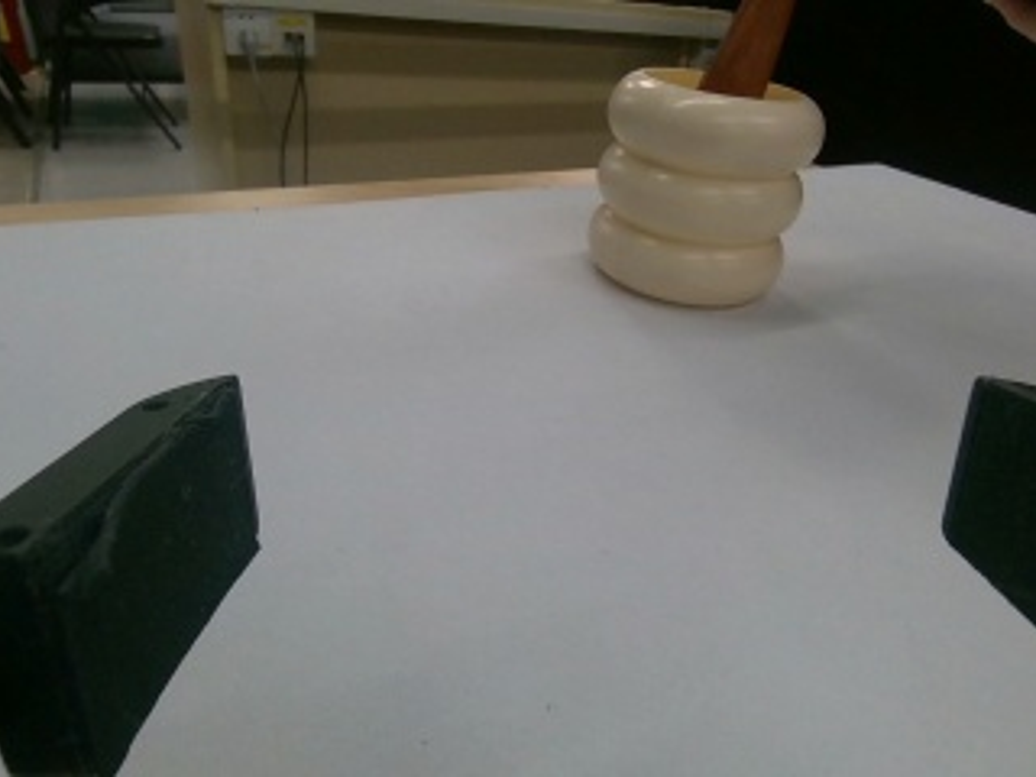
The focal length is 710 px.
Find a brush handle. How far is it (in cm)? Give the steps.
Position in the image: (736, 76)
Edges: (726, 37), (775, 55)
Size in pixels = √((775 − 726)² + (55 − 37)²) = 52 px
Real size ≈ 2.4 cm
Distance = focal length × real size ÷ size in pixels = 710 × 2.4 ÷ 52 = 32.8 cm
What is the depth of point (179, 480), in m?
0.075
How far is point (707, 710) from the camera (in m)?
0.163
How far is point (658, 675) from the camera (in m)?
0.169
